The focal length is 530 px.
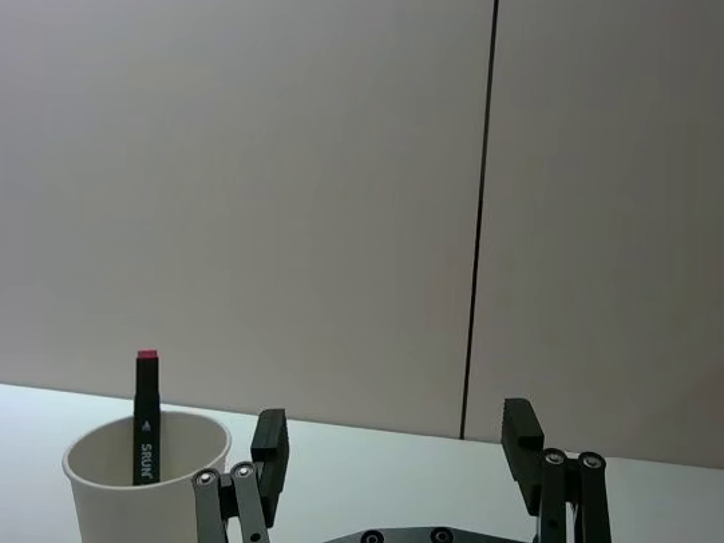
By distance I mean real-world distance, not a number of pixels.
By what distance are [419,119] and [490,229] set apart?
0.410 ft

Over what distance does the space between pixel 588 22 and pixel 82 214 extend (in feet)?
1.78

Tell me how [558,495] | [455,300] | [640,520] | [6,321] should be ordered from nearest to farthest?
[558,495] → [640,520] → [455,300] → [6,321]

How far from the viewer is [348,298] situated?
546 mm

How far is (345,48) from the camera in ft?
1.65

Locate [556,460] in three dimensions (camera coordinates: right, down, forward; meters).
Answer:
(0.051, 0.050, 0.138)

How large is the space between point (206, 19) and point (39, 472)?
44.7cm

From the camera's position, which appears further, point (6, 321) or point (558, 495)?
point (6, 321)

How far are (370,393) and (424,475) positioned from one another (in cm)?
10.7

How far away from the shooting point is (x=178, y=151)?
1.809 feet

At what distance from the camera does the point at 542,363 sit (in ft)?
1.70

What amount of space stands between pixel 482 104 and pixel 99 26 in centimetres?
39.5

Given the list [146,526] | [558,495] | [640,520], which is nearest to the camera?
[558,495]

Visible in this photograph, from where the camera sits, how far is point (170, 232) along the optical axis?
1.872 feet

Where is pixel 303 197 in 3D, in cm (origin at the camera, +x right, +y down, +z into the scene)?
(-5.9, -7.5, 53.6)

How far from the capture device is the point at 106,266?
0.59 m

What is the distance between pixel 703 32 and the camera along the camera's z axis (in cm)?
42.7

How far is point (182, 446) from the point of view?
13.69 inches

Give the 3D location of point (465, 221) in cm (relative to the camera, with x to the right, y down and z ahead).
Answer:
(10.0, -4.9, 50.7)

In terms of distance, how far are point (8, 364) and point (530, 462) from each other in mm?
680

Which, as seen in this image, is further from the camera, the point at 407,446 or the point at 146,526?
the point at 407,446

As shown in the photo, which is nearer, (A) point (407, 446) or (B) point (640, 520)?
(B) point (640, 520)

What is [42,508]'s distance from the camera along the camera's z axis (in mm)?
424
